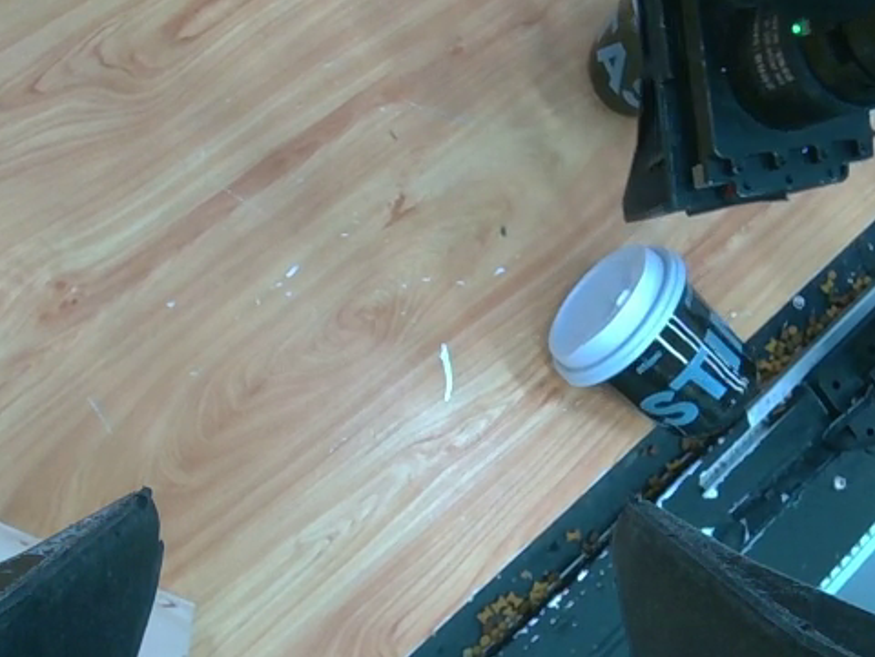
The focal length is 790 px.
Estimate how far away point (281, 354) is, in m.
0.45
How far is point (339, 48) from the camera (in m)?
0.47
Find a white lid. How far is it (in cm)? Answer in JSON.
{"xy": [622, 300], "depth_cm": 40.9}
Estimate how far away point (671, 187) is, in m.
0.33
